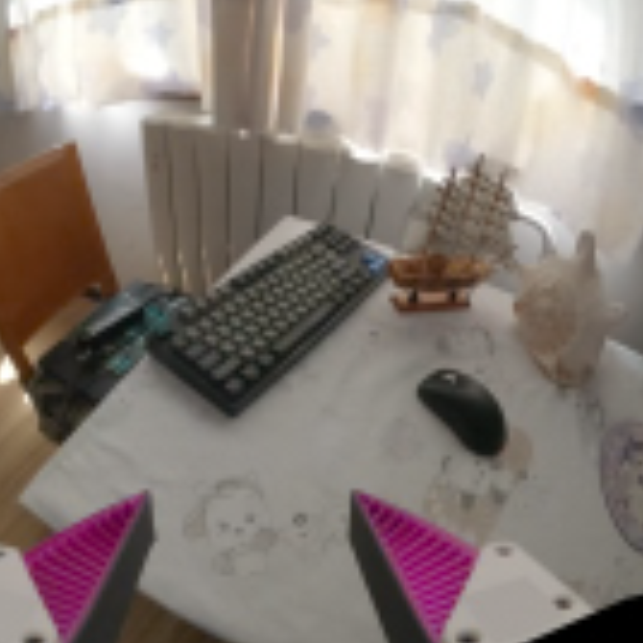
Query: How far does the dark computer mouse at (463,410) lie from the point of view of this shot? [cm] Roughly is fine. Say it as you would aloud.
Result: forty-four centimetres
Query: is the brown chair at (35,251) more distant from the lens than the wooden ship model at (453,247)
Result: yep
Query: Find the real distance, not the image one, between the dark computer mouse at (463,410) and the black keyboard at (280,309). [cm] Roughly is fine. Say it as you would aloud.
Result: twenty-four centimetres
